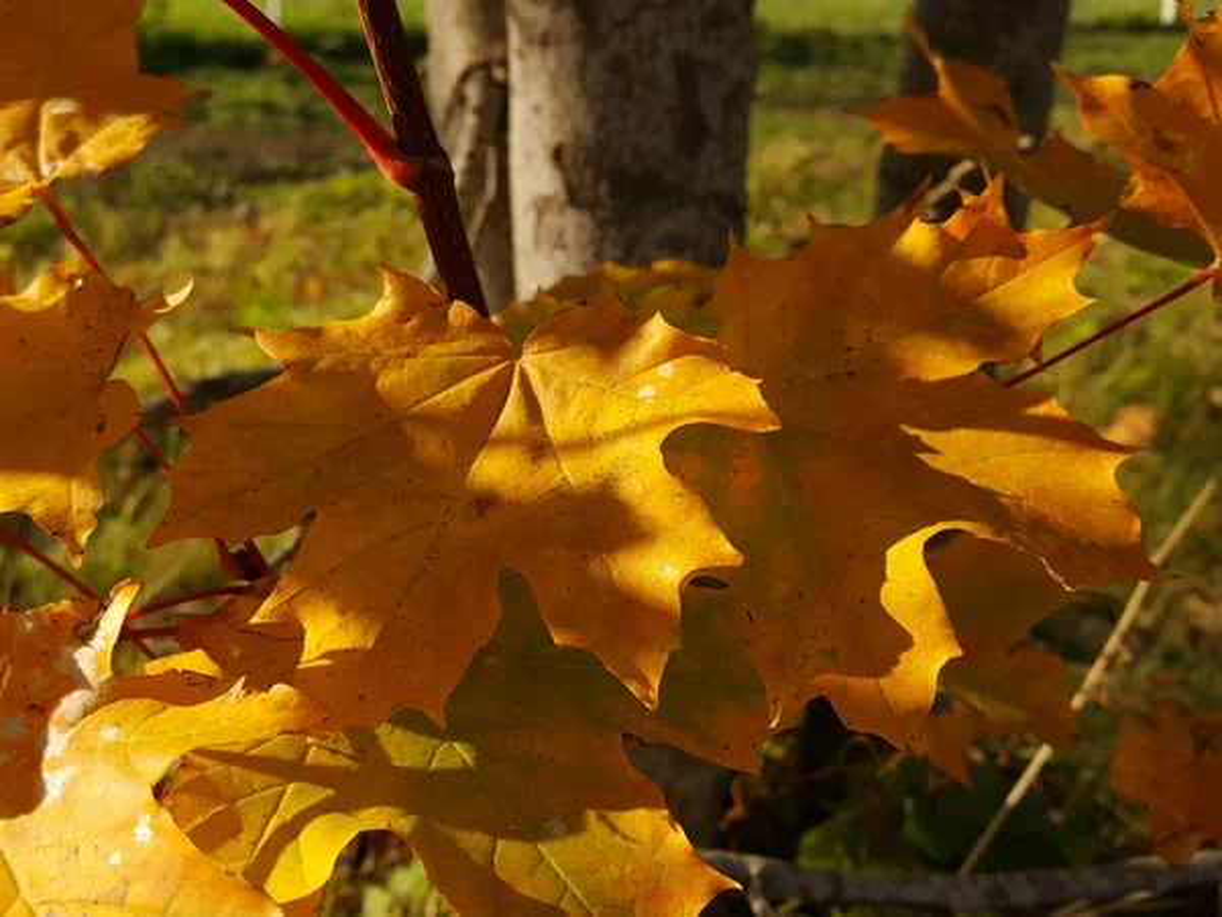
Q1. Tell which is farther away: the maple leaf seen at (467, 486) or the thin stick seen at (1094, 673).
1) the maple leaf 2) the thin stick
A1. 2

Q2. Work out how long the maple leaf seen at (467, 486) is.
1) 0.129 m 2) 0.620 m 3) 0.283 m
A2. 1

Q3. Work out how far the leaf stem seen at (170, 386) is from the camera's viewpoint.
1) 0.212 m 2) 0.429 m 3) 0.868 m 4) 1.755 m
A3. 2

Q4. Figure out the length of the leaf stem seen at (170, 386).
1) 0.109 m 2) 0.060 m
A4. 1

